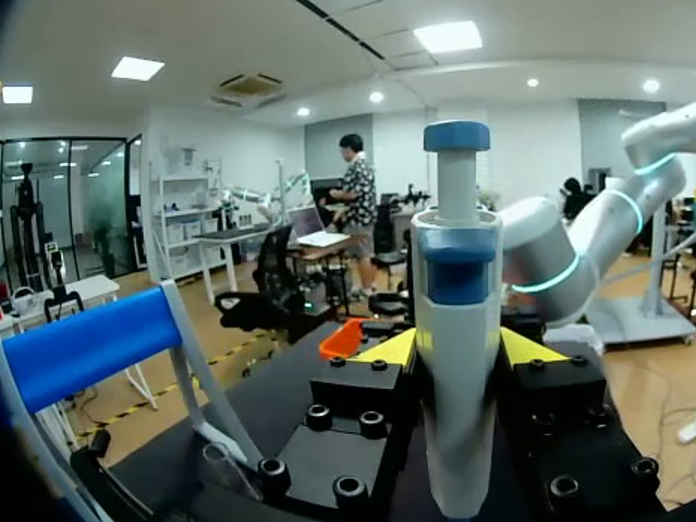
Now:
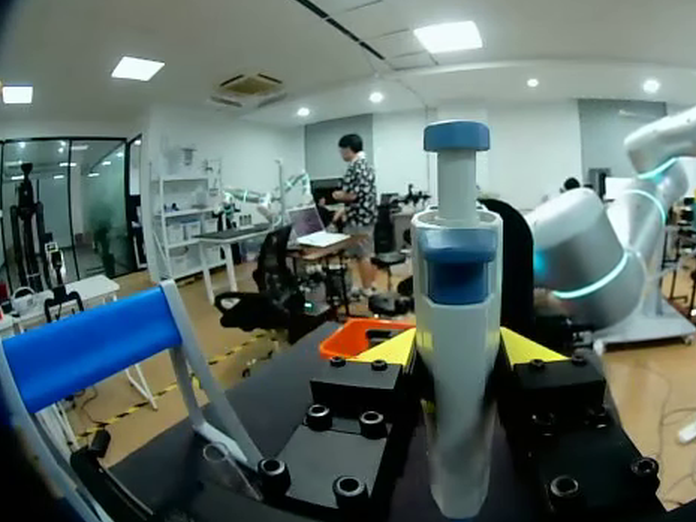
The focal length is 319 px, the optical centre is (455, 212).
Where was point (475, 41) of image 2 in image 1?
[475, 41]
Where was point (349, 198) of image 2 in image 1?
[349, 197]
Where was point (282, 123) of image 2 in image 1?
[282, 123]
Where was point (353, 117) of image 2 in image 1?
[354, 117]
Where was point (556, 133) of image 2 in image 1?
[556, 133]
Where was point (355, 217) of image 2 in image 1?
[354, 217]
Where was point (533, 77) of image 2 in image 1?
[533, 76]
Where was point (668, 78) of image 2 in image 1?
[668, 78]
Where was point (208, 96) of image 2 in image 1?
[208, 96]
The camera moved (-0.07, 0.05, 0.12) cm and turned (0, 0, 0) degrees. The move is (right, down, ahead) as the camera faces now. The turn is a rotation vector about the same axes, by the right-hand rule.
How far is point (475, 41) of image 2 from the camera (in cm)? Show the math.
In image 1: (475, 41)
Lens distortion: too large to triangulate
Depth ≈ 295.5 cm
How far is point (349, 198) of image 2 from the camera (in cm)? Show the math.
In image 1: (349, 197)
Lens distortion: small
With the camera's turn undone = (349, 197) rotated by (0, 0, 0) degrees = (349, 197)
Shift in y = 197 - 198 = -1 px, too small to triangulate
Depth ≈ 276.7 cm
